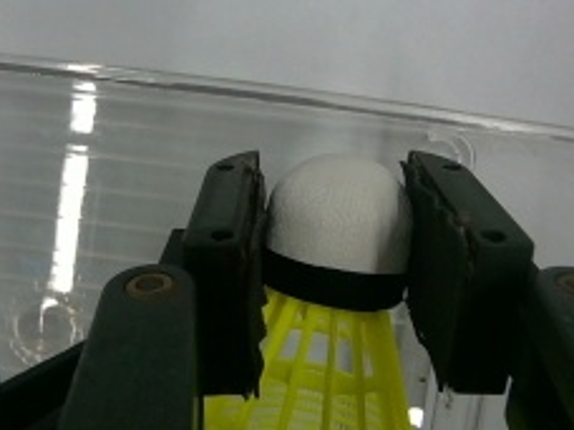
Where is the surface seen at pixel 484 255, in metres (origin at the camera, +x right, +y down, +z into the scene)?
(0.026, 0.005, 0.072)

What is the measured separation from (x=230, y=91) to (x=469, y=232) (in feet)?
0.345

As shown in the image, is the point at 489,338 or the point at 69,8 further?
the point at 69,8

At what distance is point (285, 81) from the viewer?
16.2 cm

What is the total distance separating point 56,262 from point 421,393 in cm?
12.4

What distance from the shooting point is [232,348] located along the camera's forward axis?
0.255 ft

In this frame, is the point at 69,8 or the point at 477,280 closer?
the point at 477,280

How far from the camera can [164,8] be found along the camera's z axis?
0.158 m

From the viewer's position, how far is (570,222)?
0.565 feet

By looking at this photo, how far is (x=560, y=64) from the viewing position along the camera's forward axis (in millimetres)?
162

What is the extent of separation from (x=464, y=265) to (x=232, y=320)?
32 millimetres

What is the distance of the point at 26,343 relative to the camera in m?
0.178

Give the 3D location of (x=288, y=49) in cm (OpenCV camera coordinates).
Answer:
(0.0, -5.0, 16.0)

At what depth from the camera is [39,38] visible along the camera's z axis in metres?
0.159

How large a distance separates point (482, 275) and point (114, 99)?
127 millimetres

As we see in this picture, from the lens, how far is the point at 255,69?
0.162 m

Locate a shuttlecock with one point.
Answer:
[336,257]
